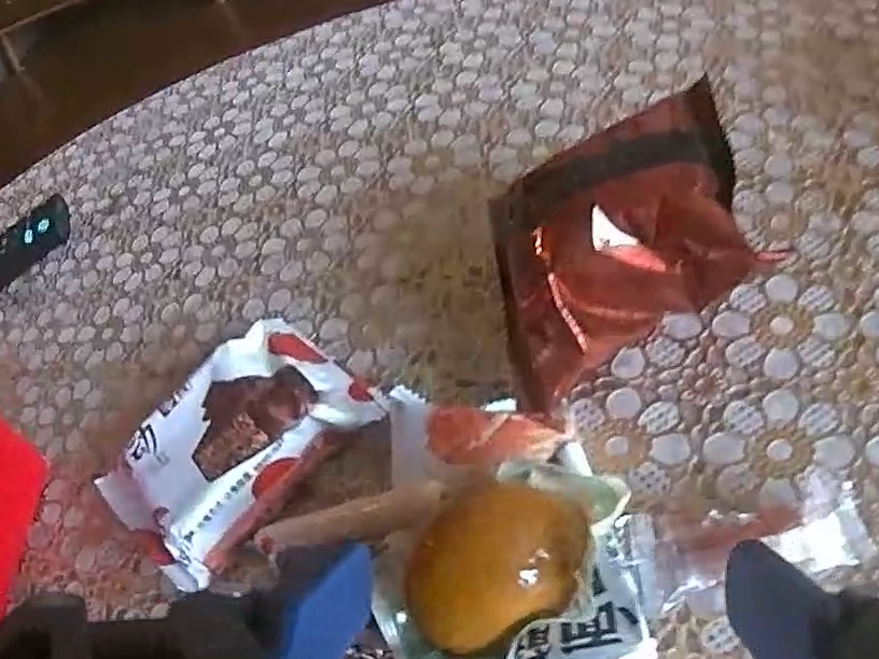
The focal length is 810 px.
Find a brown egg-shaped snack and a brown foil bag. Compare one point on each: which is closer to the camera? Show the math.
Brown egg-shaped snack: pixel (499, 558), depth ≈ 17.5 cm
Brown foil bag: pixel (612, 237), depth ≈ 22.1 cm
Comparison: 17.5 < 22.1
Answer: brown egg-shaped snack
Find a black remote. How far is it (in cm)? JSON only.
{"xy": [14, 252], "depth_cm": 37.8}
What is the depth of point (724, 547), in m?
0.212
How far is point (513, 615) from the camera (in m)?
0.174
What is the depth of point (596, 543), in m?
0.181
